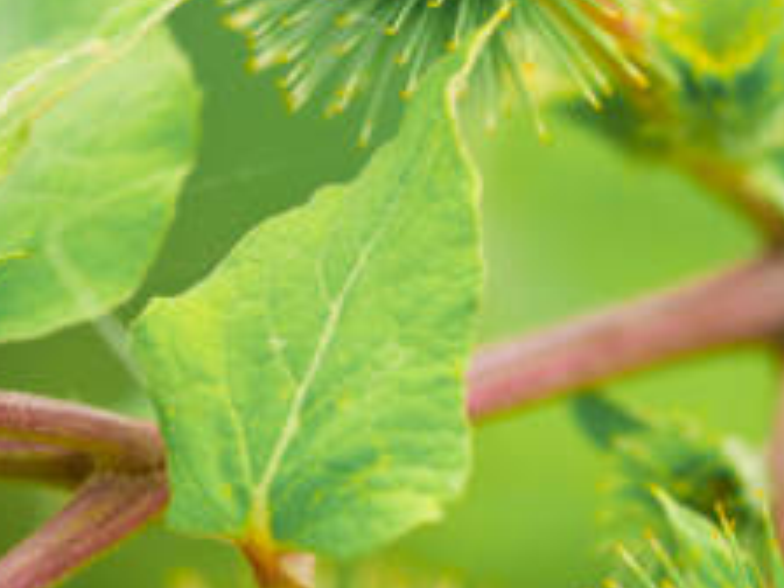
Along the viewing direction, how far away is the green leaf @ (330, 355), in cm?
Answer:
12.2
